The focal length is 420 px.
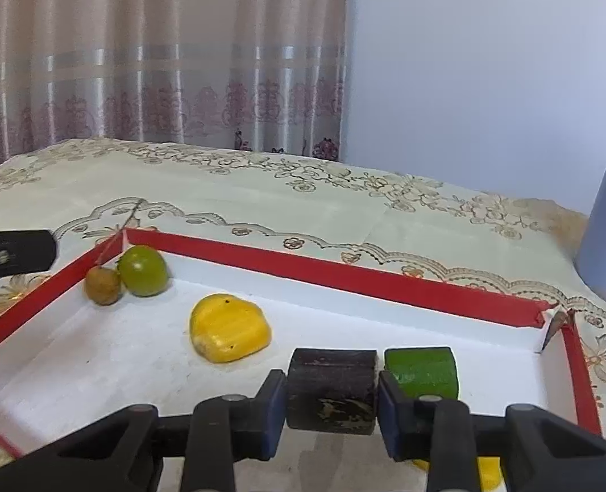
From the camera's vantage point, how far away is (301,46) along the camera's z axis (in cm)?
118.4

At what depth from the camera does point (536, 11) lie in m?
0.810

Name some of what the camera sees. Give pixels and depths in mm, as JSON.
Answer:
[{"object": "cloth-covered desk", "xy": [401, 200], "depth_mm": 475}]

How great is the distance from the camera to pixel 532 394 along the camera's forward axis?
8.05 inches

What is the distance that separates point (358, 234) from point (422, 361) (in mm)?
208

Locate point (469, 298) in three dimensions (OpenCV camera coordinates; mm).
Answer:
(102, 31, 244)

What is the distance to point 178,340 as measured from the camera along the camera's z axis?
0.807 feet

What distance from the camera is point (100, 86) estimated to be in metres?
0.854

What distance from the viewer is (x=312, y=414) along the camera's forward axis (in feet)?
0.425

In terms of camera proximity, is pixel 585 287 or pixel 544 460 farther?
pixel 585 287

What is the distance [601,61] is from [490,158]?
1.344ft

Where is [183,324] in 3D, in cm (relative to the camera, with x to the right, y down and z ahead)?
(-7.6, 4.9, 25.9)

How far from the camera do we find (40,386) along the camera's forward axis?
202 millimetres

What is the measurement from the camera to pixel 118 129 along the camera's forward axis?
95.1 centimetres

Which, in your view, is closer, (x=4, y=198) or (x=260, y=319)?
(x=260, y=319)

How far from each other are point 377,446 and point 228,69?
105.9 cm

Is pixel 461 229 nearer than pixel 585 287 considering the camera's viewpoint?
No

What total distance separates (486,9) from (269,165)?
785mm
